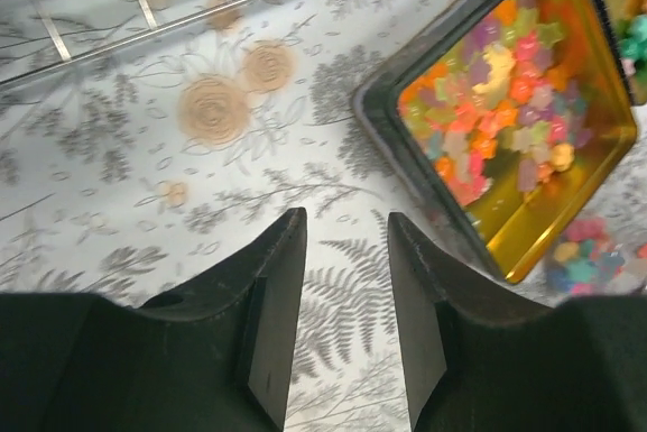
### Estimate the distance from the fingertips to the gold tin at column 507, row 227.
241 mm, roughly.

